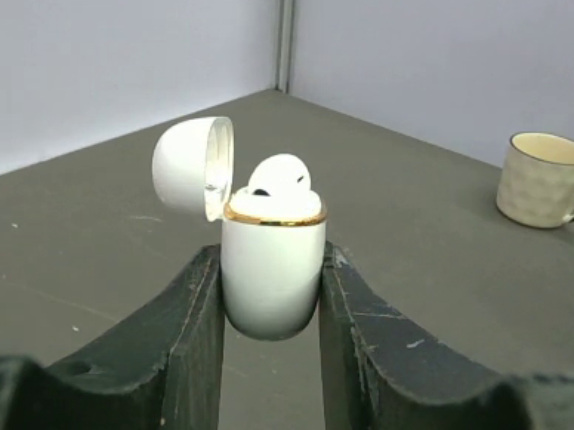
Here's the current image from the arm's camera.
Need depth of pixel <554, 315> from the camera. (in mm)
~543 mm
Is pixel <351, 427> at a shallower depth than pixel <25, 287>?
yes
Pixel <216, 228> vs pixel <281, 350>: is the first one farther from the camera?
yes
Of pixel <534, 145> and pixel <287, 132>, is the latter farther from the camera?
yes
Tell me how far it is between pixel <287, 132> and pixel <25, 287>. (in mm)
~466 mm
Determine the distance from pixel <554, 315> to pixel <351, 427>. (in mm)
~524 mm
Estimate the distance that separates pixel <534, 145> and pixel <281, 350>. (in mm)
~415 mm
